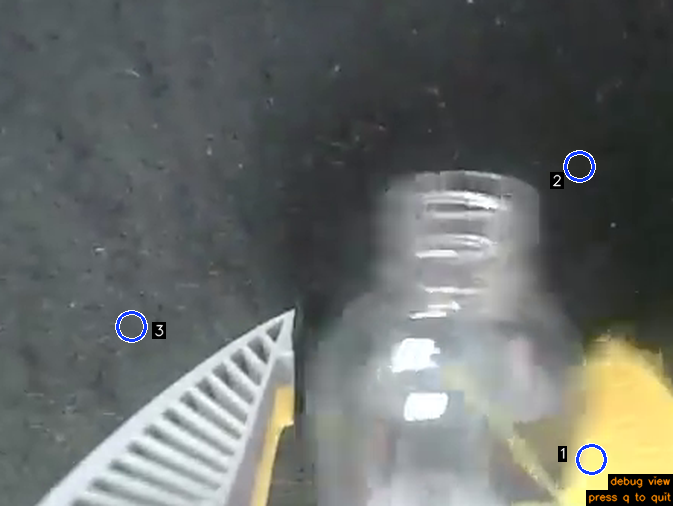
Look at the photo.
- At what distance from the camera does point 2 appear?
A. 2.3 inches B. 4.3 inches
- B.
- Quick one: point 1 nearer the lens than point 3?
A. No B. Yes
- B.
